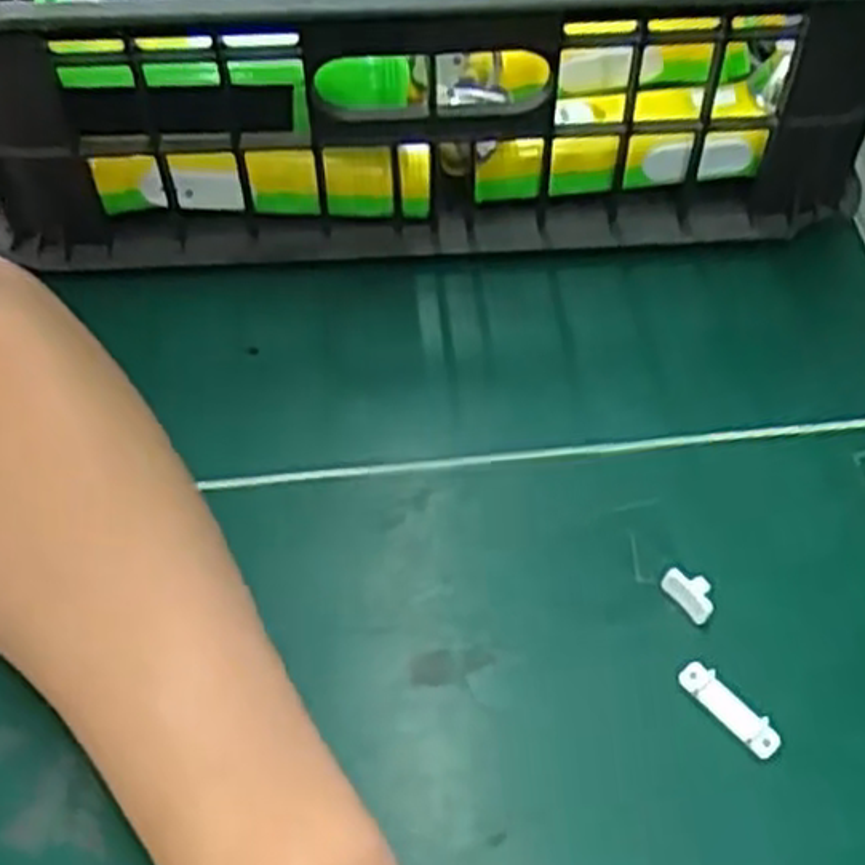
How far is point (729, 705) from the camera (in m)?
0.37
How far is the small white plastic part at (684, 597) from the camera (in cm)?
39.5
